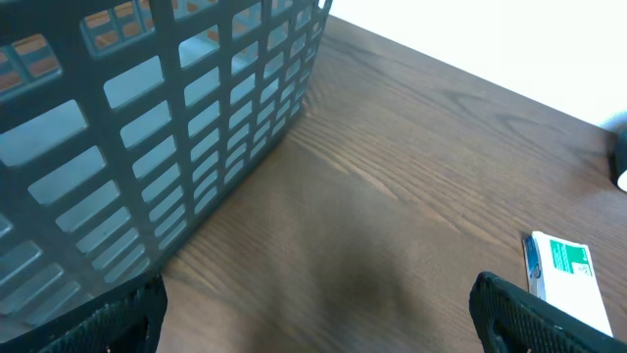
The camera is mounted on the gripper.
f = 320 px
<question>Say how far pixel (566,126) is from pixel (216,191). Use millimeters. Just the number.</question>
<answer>540</answer>
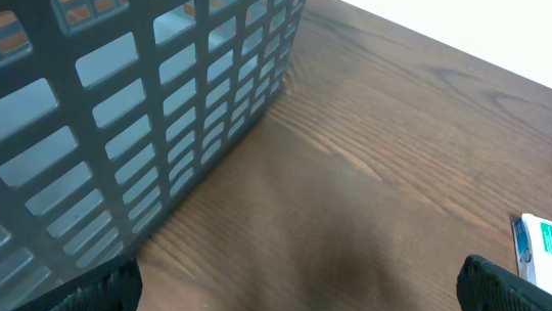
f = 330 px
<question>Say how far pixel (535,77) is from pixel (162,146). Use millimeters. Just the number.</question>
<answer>587</answer>
